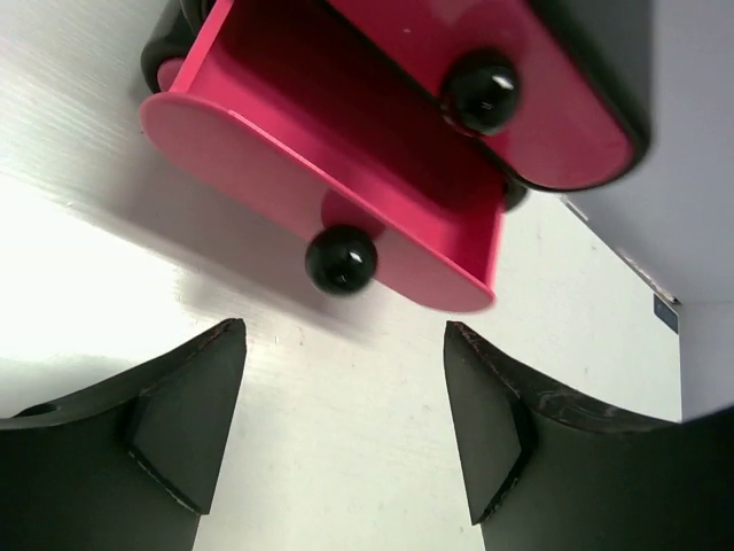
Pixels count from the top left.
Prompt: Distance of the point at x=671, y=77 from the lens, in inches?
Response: 14.8in.

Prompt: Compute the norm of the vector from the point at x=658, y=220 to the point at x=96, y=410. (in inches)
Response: 26.1in.

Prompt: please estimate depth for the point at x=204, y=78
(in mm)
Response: 180mm.

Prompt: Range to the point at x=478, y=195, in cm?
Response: 25.6cm.

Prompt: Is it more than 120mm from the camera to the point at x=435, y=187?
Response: Yes.

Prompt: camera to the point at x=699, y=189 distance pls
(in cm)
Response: 49.6cm.

